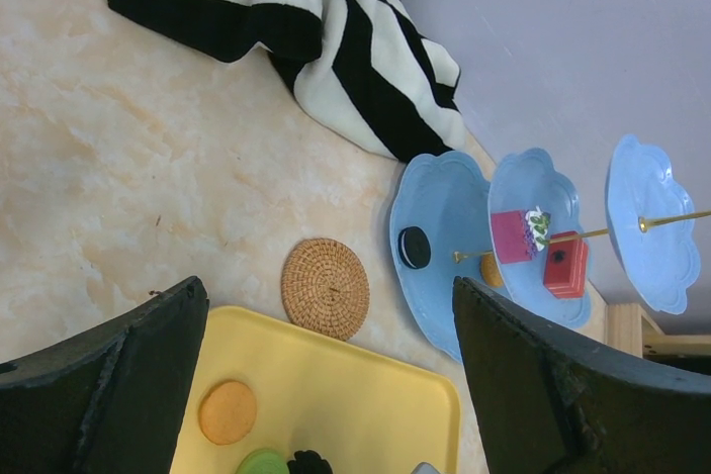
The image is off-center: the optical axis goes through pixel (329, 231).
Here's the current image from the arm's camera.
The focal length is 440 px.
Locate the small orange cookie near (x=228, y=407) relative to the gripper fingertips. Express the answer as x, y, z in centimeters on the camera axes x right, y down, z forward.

(-7.1, 10.7, 16.1)

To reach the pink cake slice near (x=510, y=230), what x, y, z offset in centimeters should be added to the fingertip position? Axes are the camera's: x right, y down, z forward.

(16.4, -1.9, 24.3)

